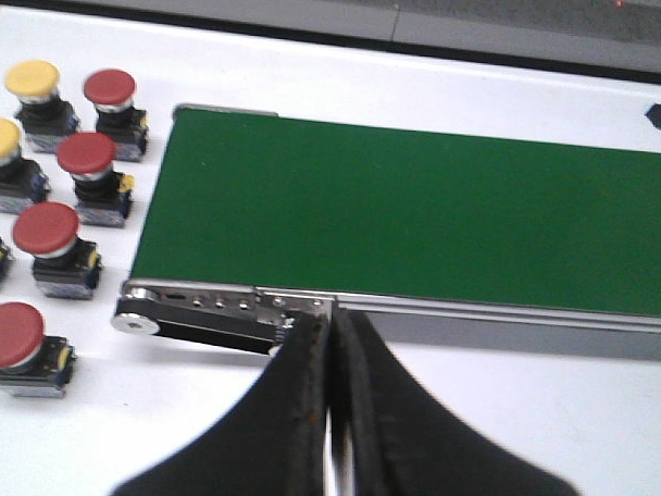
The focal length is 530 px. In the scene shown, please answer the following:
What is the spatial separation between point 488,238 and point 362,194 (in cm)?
9.2

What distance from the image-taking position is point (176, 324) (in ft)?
1.050

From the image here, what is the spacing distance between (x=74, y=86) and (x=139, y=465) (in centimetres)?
34.6

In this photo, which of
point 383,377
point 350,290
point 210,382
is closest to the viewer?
point 383,377

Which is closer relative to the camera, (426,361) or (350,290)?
(350,290)

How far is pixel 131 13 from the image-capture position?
1.816ft

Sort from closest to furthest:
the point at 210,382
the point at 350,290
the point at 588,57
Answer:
the point at 350,290
the point at 210,382
the point at 588,57

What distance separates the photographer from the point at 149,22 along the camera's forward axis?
0.553m

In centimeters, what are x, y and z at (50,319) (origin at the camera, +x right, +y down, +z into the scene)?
(-19.4, 4.9, 37.3)

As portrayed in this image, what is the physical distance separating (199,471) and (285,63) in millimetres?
527

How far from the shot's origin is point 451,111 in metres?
0.531

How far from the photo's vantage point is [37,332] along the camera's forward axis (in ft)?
0.967

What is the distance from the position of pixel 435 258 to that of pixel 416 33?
311 mm

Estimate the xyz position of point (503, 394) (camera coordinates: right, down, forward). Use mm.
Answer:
(122, 103, 383)

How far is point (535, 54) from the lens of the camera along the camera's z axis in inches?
22.82

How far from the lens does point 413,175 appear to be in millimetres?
392

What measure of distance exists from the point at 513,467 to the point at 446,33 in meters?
0.563

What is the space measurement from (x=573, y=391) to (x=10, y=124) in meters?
0.437

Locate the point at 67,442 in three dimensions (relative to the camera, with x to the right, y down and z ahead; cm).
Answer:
(-16.1, 11.9, 33.4)

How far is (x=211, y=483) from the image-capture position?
59mm

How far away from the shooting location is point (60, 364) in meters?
0.325

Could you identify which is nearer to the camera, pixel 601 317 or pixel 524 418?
pixel 601 317

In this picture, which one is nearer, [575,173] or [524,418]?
[524,418]
